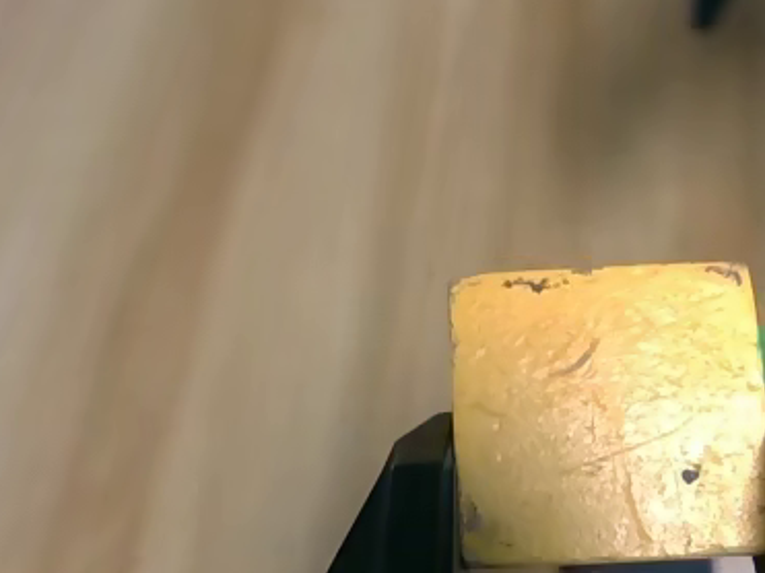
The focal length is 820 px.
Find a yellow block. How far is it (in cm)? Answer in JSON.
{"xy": [609, 400], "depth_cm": 10.5}
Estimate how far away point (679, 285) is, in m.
0.109
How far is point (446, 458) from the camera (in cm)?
10.5
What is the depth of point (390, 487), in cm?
10.0
